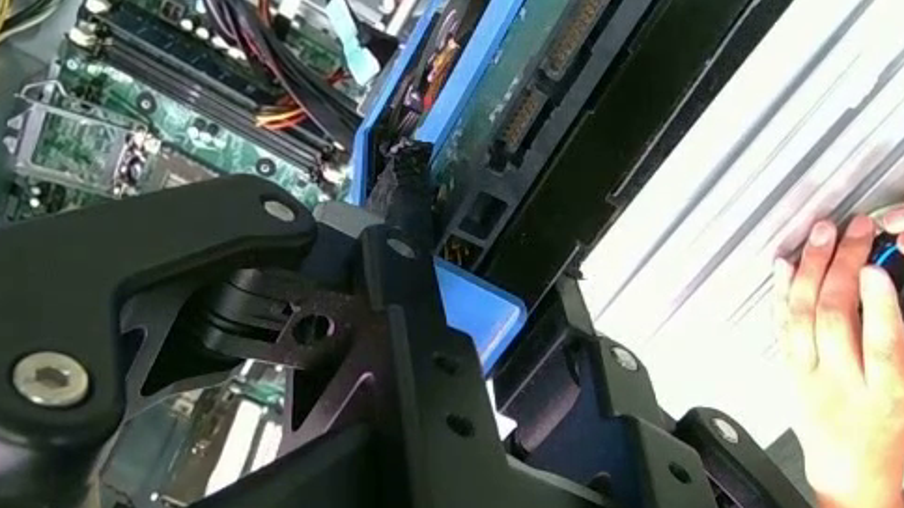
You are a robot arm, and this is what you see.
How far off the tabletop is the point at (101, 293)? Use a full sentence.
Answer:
Measured up from the tabletop, the point at (101, 293) is at 35.4 centimetres.
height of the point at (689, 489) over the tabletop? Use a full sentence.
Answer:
Measured up from the tabletop, the point at (689, 489) is at 35.2 centimetres.
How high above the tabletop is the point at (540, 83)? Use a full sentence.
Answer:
Measured up from the tabletop, the point at (540, 83) is at 29.7 centimetres.
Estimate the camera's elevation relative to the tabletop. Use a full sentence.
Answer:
The camera is 41.9 centimetres above the tabletop.
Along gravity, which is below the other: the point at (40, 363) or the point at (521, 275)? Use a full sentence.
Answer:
The one that's lower is the point at (521, 275).
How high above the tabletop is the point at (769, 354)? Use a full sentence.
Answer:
The point at (769, 354) is 0.0 centimetres above the tabletop.
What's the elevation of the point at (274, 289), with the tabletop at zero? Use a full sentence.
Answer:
Relative to the tabletop, the height of the point at (274, 289) is 33.0 centimetres.
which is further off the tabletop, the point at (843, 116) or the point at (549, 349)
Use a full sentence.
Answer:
The one that's higher is the point at (549, 349).
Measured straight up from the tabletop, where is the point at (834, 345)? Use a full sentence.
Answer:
Measured up from the tabletop, the point at (834, 345) is at 5.2 centimetres.
